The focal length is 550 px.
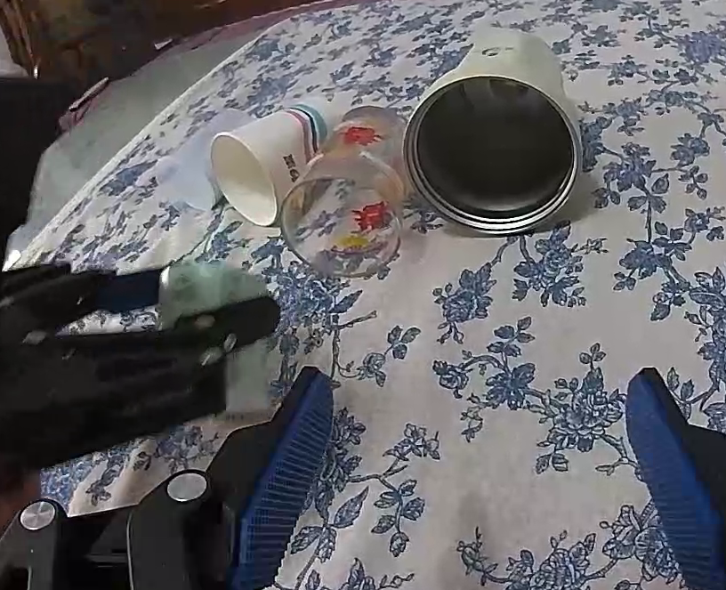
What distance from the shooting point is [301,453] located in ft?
0.363

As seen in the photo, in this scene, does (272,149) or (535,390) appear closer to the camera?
(535,390)

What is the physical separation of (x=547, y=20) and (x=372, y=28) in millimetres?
251

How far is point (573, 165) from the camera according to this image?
25.9 centimetres

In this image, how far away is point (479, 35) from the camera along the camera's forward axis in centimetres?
52.8

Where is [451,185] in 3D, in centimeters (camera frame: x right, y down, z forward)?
(5.0, -6.2, 30.3)

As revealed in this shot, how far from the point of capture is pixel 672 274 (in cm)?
23.3

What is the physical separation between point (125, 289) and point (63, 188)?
1.806 ft

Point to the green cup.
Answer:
[207,286]

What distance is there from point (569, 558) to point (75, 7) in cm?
227.4

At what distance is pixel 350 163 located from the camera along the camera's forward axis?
0.950 feet

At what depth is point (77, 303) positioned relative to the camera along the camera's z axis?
0.217m

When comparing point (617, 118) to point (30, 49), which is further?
point (30, 49)

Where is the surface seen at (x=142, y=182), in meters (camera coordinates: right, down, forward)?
(-0.239, -0.111, 0.542)

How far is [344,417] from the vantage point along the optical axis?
0.249m

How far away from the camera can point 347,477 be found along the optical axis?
0.226 meters

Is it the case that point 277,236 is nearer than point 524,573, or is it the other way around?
point 524,573

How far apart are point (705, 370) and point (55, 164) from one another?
0.918 meters
